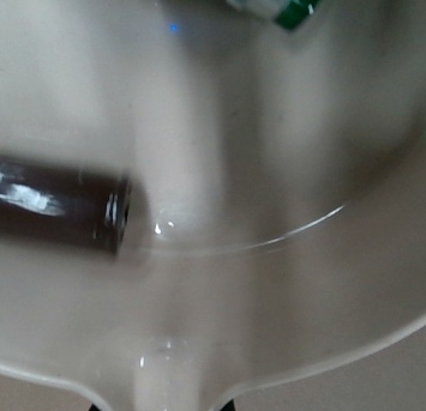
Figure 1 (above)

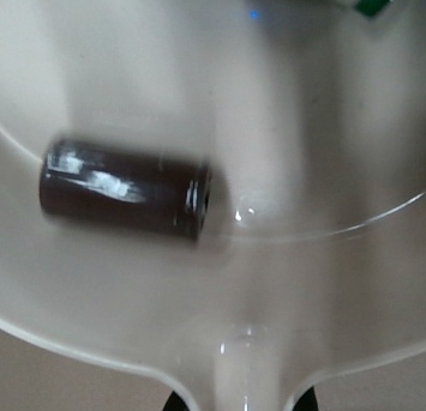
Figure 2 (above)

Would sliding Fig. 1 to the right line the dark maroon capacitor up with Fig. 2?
Yes.

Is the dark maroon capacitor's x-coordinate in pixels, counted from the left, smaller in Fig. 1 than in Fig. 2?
Yes.

